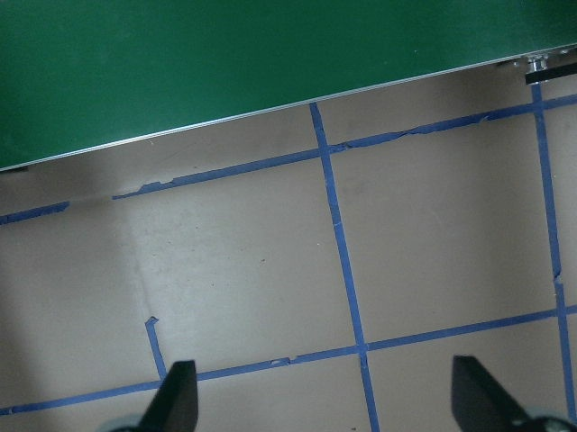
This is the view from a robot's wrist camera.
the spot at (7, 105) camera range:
40.4 cm
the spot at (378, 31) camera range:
38.5 cm
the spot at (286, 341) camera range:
50.8 cm
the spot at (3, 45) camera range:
39.6 cm
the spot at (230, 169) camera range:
47.8 cm
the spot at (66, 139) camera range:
40.5 cm
